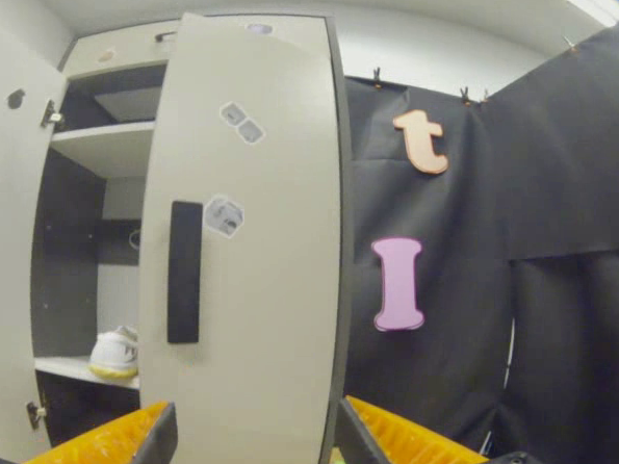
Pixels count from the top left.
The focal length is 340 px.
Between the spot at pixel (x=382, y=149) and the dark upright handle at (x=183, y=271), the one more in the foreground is the dark upright handle at (x=183, y=271).
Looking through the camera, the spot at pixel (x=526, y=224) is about 97cm away.
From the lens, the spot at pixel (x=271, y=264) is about 40cm away.
